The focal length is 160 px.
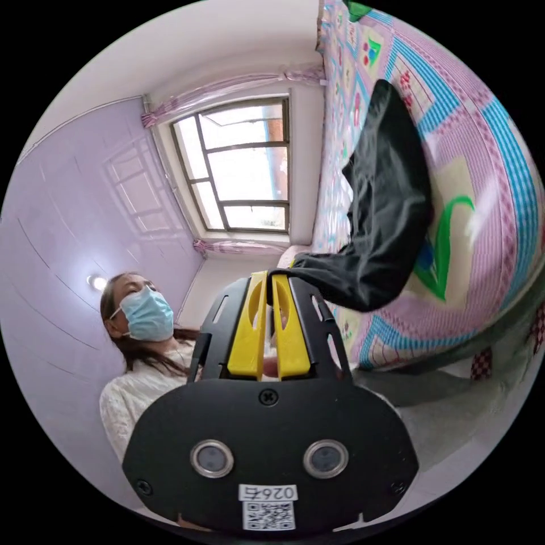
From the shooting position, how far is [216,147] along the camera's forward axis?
78.48 inches

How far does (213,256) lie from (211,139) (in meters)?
2.538

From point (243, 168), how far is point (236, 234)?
1407 millimetres

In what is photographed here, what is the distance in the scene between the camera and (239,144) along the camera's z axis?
195.2 centimetres

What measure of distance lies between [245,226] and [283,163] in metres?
1.536

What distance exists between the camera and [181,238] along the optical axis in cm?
288.5

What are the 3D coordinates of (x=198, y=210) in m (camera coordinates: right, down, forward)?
(-1.540, -1.383, 2.999)

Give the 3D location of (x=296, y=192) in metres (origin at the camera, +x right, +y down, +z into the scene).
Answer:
(0.377, -1.308, 2.279)

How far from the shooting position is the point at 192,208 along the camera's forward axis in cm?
282.7

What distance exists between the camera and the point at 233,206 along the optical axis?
2917 mm

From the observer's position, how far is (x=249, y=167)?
227.9 cm

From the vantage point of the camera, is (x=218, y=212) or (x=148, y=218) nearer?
(x=148, y=218)

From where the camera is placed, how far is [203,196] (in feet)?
9.088

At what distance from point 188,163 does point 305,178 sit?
206.9 centimetres

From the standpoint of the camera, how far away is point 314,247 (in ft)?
8.309

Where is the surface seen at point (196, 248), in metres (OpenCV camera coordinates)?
(-1.698, -0.636, 3.335)

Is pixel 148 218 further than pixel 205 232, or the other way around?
pixel 205 232

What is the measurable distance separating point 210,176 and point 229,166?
414 millimetres

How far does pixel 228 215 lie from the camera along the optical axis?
3.093 m

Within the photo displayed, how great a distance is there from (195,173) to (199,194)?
451 millimetres

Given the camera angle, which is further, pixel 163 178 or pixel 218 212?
pixel 218 212
